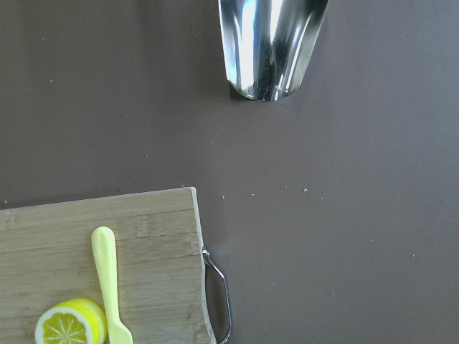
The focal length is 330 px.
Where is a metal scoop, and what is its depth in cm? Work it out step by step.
Pixel: (268, 35)
Opposite edges: (224, 50), (312, 50)
Size in the image = 312 - 224 = 88 px
True size ~ 7.9 cm
Distance from the camera = focal length * true size / size in the image = 330 * 7.9 / 88 = 29.6 cm
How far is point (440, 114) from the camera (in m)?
0.314
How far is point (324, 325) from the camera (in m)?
0.331
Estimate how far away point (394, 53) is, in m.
0.314
